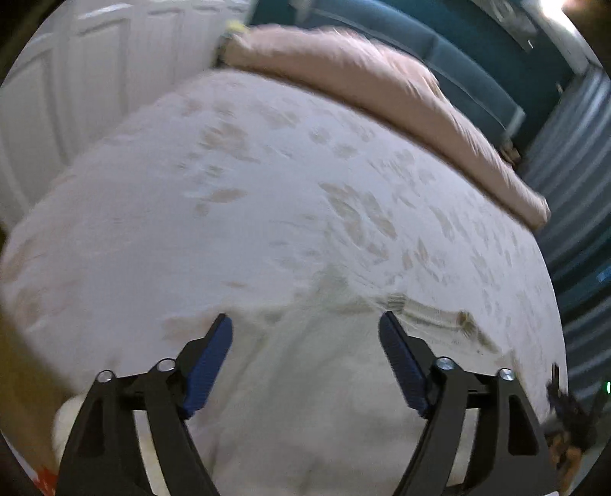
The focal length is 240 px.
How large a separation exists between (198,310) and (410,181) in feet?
1.700

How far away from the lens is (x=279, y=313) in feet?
0.780

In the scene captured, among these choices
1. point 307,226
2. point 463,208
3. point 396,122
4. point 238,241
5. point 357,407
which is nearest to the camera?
point 357,407

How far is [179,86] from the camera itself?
0.414 metres

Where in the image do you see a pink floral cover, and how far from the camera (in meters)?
[267,190], 0.322 meters

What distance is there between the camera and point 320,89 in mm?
628

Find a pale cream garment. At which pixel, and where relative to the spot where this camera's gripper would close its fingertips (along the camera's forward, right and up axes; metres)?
(305, 362), offset (0.089, 0.000, -0.070)

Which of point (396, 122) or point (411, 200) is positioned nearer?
point (411, 200)

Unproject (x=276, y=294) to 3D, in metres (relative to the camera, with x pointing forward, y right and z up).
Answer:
(0.248, -0.032, -0.040)

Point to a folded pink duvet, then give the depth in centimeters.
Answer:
(363,79), 58.0 centimeters

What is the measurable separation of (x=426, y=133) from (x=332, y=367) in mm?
805

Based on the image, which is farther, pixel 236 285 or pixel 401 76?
pixel 401 76

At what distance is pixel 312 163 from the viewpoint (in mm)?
395

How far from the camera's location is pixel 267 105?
47.0cm

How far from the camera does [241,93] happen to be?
0.466 metres

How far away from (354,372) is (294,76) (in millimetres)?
801

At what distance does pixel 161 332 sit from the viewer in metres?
0.183

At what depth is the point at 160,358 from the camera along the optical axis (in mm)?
170

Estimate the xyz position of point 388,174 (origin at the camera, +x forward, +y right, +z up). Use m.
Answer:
(0.478, 0.183, 0.182)

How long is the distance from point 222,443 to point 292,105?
659mm
